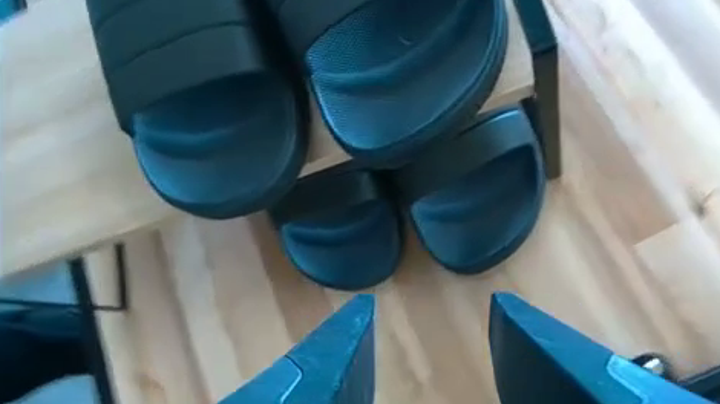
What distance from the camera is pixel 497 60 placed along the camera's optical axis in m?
0.211

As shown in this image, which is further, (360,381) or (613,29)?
(613,29)

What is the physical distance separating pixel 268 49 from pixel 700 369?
318 millimetres

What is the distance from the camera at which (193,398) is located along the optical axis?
0.420 metres

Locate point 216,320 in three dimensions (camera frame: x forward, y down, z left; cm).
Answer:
(43.1, 10.3, 12.3)

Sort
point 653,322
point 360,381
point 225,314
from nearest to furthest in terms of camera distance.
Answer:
point 360,381 < point 653,322 < point 225,314

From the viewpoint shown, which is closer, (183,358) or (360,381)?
(360,381)

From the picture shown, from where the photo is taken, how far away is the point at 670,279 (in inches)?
12.21

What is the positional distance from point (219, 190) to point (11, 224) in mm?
180

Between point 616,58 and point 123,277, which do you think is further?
point 123,277

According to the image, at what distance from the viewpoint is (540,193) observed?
0.333 m

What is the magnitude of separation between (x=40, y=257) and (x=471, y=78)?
283 mm

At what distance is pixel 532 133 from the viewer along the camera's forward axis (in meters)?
0.327

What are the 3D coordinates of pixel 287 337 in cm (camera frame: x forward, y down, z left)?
(40.2, 11.1, 5.9)

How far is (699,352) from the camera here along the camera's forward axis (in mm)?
294

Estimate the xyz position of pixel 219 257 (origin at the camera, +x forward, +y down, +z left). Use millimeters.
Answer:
(445, 50, 124)

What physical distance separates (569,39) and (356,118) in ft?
0.771

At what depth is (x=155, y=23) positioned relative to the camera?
0.243 m

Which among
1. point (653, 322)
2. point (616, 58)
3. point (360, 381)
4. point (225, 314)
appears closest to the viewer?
point (360, 381)

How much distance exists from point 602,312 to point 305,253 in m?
0.220

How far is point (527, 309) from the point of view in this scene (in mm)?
91

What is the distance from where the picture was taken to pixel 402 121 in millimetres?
216
